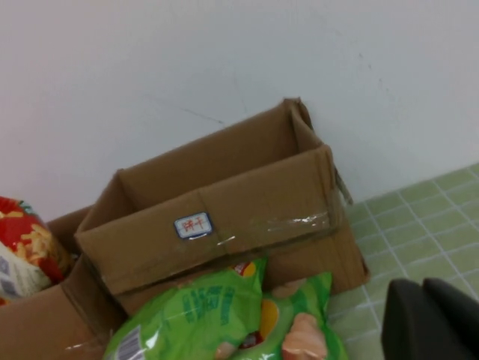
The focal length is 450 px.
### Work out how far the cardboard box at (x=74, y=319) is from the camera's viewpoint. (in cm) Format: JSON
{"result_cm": 50.5}

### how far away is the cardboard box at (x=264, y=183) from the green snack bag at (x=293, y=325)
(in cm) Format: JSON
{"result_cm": 13.8}

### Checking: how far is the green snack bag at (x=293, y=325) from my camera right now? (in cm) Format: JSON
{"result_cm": 42.9}

